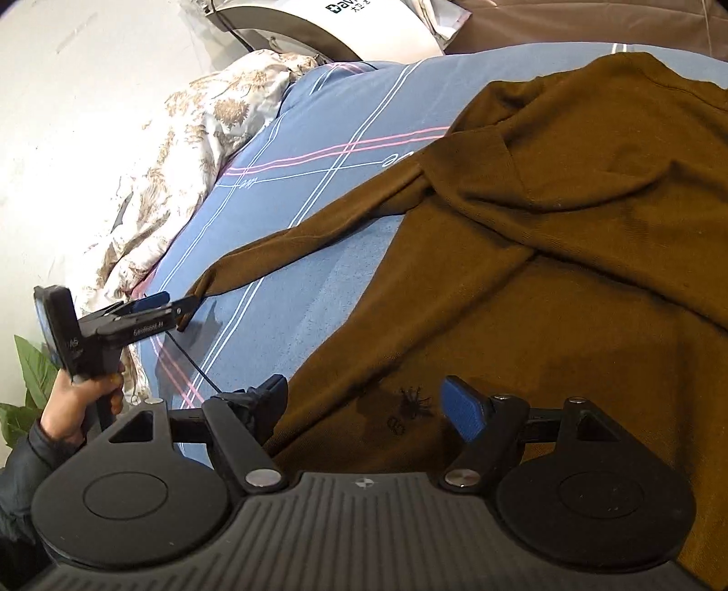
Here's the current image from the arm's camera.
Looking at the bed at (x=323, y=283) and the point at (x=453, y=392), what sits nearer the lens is the point at (x=453, y=392).
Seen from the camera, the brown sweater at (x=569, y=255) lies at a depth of 6 inches.
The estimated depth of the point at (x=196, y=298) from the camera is 14 inches.
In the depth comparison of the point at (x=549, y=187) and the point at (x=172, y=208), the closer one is the point at (x=549, y=187).
